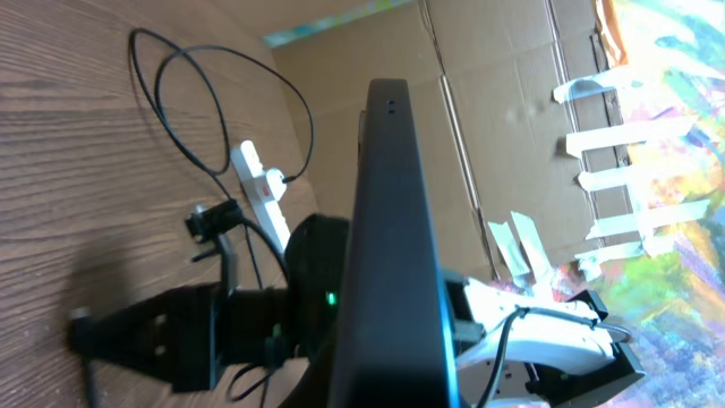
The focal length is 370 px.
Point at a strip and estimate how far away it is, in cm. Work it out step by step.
Location: (636, 132)
Edges: (567, 147), (691, 126)
Span in the image = √((691 - 567)² + (147 - 126)²) = 126 px
Physical span ≈ 31.8 cm
Distance = focal length × physical span / span in the image = 370 × 31.8 / 126 = 93.4 cm
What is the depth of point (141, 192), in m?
0.38
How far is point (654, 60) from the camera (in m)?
0.94
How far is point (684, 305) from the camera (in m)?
1.03
